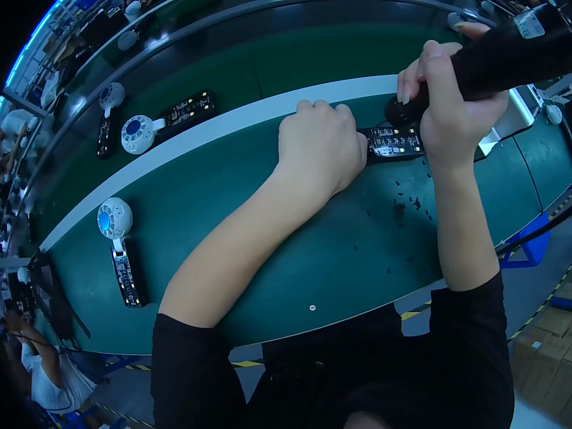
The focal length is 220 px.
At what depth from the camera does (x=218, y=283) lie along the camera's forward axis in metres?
0.206

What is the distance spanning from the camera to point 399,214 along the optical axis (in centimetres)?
26.9

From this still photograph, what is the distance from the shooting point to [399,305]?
0.889 meters

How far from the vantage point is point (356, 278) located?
0.892 feet

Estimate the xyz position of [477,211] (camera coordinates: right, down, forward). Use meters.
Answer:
(0.185, -0.005, 0.154)

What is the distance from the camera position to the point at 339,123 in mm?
198

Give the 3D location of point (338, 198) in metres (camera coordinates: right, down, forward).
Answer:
(0.068, -0.020, 0.278)

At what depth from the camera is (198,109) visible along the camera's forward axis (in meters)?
0.291

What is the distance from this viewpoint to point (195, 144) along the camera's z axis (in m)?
0.299

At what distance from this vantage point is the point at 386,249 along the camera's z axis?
270 millimetres

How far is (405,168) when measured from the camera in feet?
0.890

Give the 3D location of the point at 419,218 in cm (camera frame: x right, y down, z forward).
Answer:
(18.4, 0.5, 26.6)

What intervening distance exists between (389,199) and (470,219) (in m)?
0.122

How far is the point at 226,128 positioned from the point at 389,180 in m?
0.244
